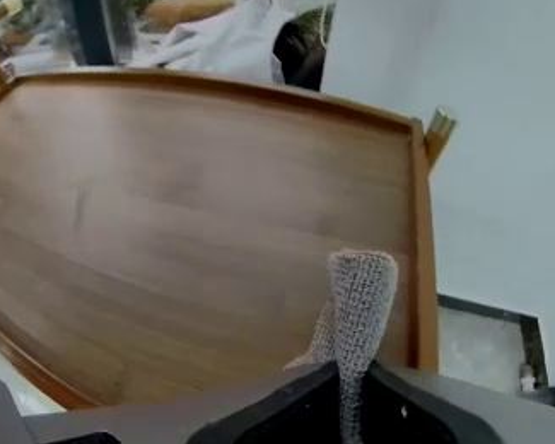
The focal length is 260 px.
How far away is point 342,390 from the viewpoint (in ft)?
0.285

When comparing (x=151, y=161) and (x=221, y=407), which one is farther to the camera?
(x=151, y=161)

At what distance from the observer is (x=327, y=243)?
16.0cm

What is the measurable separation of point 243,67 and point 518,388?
1.215m

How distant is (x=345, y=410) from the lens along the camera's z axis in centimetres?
8.6

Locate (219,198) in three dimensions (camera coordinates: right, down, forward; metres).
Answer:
(-0.041, -0.016, 0.185)

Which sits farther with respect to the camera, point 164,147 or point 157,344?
point 164,147

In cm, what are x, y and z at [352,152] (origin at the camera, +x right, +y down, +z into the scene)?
(6.2, -6.0, 21.1)

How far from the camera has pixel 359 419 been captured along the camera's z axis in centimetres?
8.4

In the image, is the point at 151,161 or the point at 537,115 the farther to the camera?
the point at 537,115

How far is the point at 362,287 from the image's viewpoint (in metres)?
0.095

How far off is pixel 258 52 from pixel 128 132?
27.7 cm

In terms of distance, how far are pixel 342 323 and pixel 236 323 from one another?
0.063 metres

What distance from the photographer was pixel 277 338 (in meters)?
0.128

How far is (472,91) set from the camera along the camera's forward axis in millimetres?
298

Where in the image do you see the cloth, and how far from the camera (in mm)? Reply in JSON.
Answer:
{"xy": [357, 301], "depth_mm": 95}

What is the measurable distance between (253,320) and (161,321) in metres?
0.051

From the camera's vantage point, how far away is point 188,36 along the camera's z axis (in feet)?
2.052
